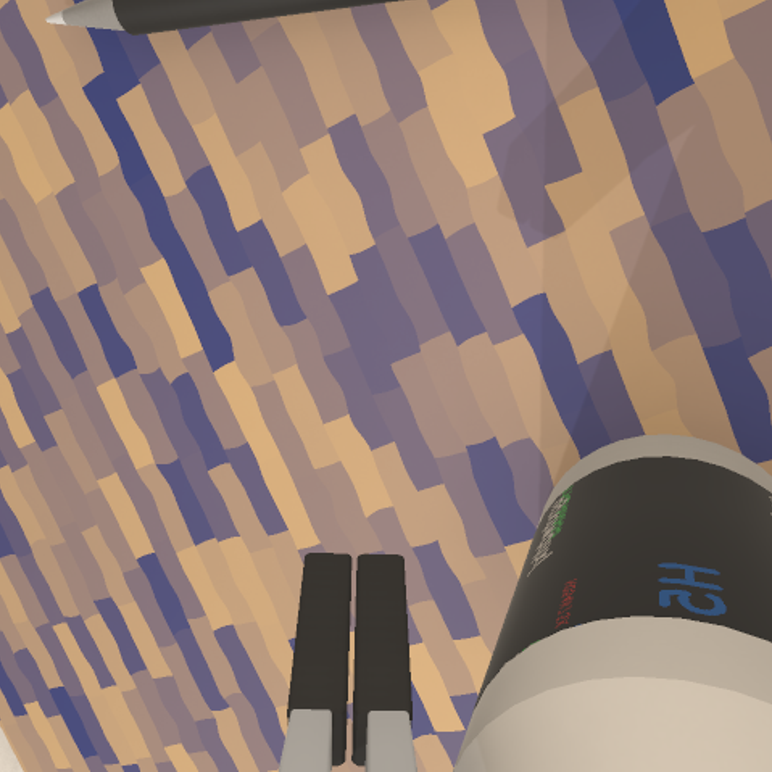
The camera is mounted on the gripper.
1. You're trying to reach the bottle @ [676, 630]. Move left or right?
right
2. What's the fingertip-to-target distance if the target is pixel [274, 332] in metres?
approx. 0.09 m
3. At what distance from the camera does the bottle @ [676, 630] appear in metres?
approx. 0.09 m
